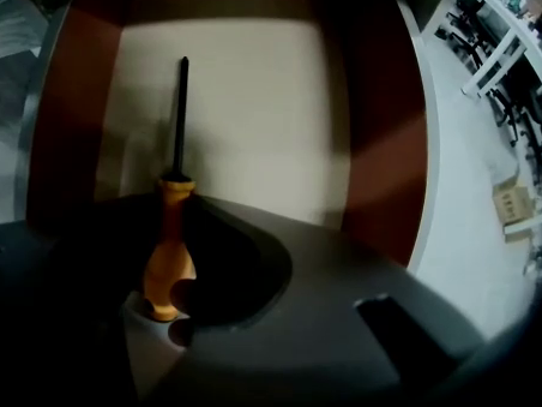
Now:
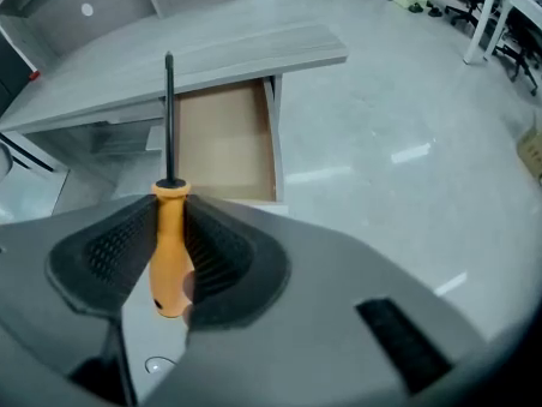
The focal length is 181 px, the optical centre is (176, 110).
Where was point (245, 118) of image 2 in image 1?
[304, 102]
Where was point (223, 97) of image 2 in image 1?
[245, 32]
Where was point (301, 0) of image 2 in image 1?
out of view
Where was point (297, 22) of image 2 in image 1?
out of view
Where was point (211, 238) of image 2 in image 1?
on the gripper
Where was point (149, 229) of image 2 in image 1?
on the gripper
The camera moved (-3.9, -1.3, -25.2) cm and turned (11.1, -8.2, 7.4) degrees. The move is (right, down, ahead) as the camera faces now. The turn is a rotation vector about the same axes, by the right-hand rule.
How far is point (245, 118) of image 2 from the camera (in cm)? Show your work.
Same point in image 1: (304, 102)
Lens distortion: too large to triangulate
Estimated depth ≈ 34.2 cm
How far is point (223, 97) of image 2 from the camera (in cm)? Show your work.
Same point in image 1: (245, 32)
Lens distortion: too large to triangulate
Estimated depth ≈ 37.3 cm
